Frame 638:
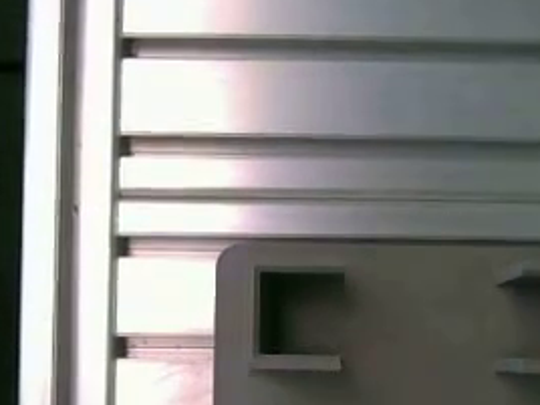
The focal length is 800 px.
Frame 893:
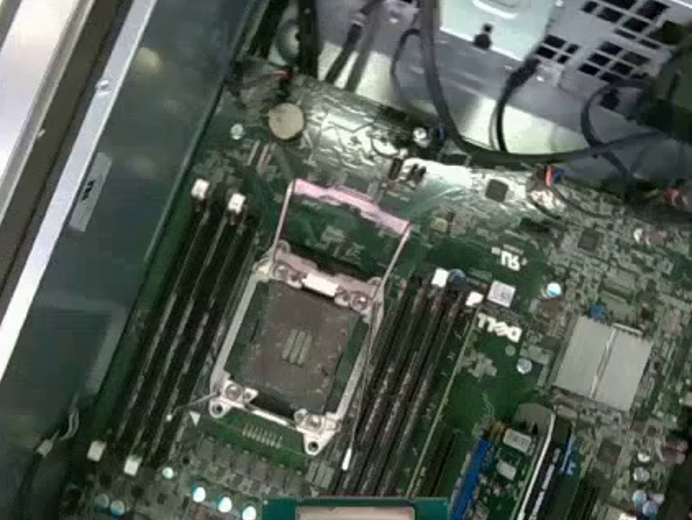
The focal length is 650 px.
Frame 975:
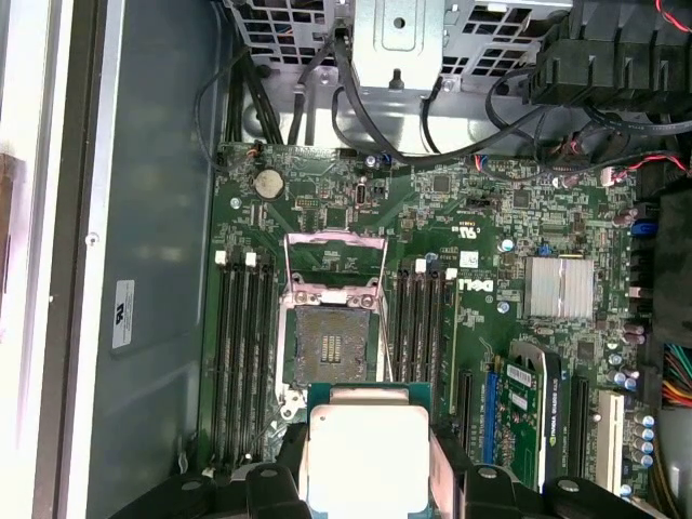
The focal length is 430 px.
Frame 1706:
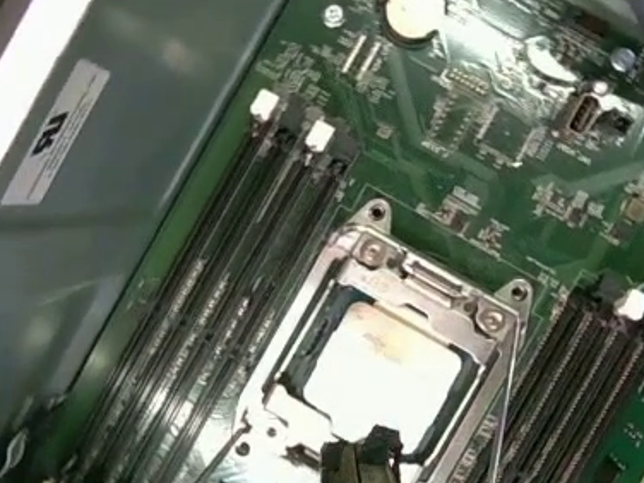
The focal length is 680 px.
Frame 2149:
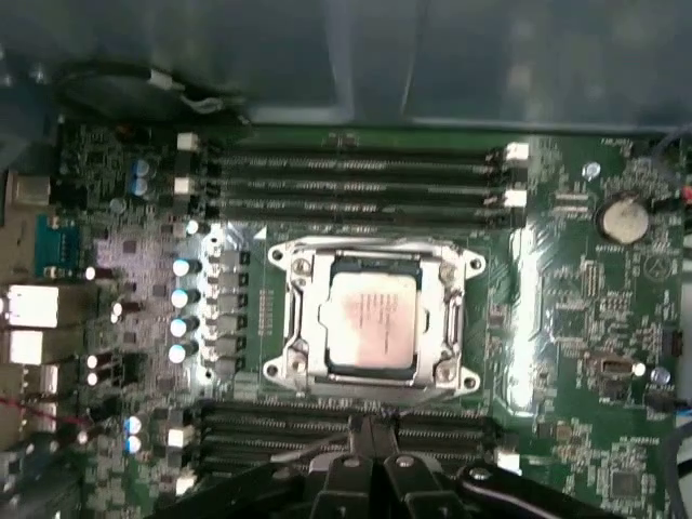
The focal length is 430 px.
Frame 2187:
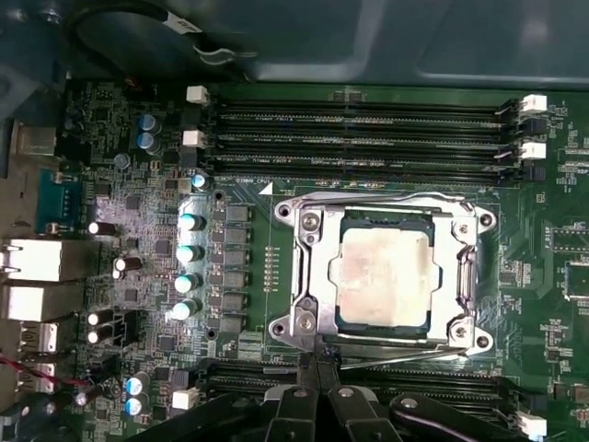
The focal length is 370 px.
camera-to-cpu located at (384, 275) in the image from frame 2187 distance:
0.165 m
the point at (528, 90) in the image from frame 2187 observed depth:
0.173 m
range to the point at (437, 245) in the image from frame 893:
0.367 m
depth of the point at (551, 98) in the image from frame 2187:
0.172 m
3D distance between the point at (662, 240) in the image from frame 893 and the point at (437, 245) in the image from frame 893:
0.128 m
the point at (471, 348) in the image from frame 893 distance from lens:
0.359 m
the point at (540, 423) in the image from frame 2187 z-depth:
0.147 m
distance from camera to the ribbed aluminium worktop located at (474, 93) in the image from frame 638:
0.324 m
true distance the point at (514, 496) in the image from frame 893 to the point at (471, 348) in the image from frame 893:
0.084 m
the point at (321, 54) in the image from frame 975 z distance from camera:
0.296 m
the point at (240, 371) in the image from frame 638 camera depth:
0.302 m
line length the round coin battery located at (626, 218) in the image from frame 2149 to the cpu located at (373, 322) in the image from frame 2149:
0.126 m
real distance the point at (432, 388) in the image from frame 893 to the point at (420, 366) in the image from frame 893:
0.013 m
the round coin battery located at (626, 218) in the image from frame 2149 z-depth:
0.195 m
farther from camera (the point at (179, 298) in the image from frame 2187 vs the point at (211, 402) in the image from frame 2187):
the point at (179, 298) in the image from frame 2187
